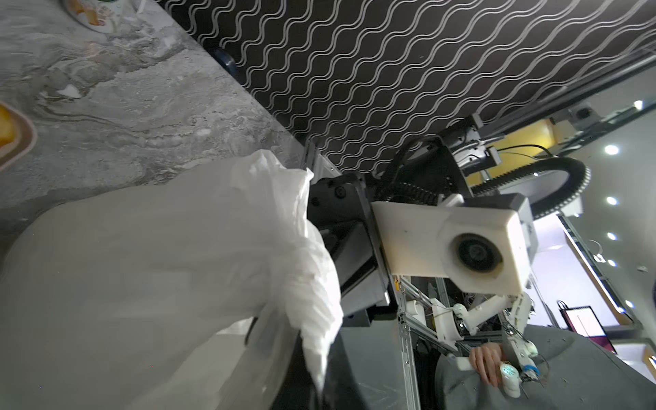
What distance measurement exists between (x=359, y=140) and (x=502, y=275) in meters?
0.65

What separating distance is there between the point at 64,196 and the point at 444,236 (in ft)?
1.31

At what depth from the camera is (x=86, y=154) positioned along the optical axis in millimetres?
302

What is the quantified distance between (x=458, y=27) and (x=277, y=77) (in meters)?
0.43

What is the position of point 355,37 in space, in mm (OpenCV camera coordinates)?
(76, -331, 527)

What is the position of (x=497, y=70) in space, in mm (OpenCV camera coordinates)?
(416, -269, 542)

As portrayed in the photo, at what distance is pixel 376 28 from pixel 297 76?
217 mm

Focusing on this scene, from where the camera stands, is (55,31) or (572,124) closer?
(55,31)

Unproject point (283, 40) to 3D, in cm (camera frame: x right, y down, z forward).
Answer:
(-9.3, -34.1, 55.3)

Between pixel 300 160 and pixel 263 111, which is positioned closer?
pixel 263 111

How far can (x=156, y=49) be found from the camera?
0.44m

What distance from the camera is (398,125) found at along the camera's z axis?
0.67m

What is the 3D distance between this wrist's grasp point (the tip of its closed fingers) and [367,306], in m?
0.05

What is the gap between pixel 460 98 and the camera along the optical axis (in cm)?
60.0

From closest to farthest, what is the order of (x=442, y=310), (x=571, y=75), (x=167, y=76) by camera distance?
1. (x=167, y=76)
2. (x=571, y=75)
3. (x=442, y=310)

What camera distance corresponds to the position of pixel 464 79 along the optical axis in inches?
22.22

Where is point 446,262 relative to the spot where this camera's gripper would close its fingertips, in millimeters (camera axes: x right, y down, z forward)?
(68, -15, 29)

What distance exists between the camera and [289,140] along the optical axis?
666mm

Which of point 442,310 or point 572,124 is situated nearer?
point 572,124

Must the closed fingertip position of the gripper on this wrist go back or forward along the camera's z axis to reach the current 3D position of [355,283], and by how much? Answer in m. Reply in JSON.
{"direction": "forward", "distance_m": 0.034}

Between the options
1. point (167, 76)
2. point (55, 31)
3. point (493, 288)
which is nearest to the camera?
point (493, 288)

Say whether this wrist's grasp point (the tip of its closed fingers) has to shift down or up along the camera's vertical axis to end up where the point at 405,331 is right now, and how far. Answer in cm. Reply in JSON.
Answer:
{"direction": "down", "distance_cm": 38.0}

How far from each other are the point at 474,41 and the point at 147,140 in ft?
2.21

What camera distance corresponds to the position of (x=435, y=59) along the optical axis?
54.0cm

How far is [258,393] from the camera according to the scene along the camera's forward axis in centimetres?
8.2

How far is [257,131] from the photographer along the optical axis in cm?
57.6

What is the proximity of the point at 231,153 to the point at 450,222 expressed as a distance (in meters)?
0.46
